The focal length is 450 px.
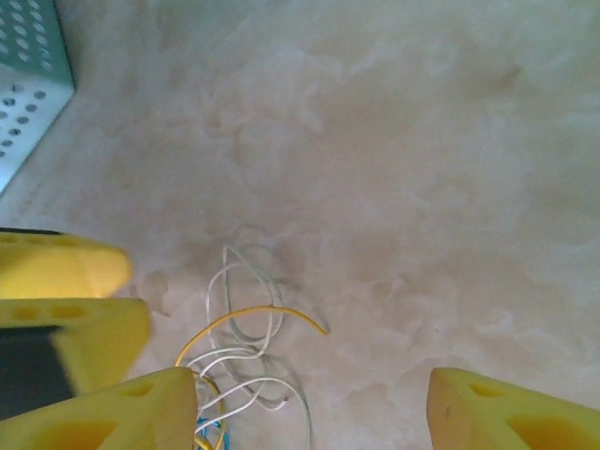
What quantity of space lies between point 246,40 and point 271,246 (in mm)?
116

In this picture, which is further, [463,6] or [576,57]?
[463,6]

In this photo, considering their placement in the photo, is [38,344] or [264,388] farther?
[264,388]

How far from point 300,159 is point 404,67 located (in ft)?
0.203

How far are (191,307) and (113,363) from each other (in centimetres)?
9.9

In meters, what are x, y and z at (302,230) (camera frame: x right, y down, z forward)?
(0.001, 0.002, 0.208)

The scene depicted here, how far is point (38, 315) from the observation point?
140 millimetres

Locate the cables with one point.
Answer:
[236,342]

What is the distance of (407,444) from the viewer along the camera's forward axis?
0.547ft

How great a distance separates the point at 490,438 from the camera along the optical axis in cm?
6.4

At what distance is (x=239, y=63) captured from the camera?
247mm

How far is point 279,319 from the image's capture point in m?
0.210

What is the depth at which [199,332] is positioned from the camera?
0.235m

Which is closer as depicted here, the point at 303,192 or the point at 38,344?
the point at 38,344

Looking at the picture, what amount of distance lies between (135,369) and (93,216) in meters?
0.115

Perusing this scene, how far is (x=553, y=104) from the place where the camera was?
15.0 cm

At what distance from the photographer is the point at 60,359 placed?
131 mm

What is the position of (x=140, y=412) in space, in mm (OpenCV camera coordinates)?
(-25, 30, 71)
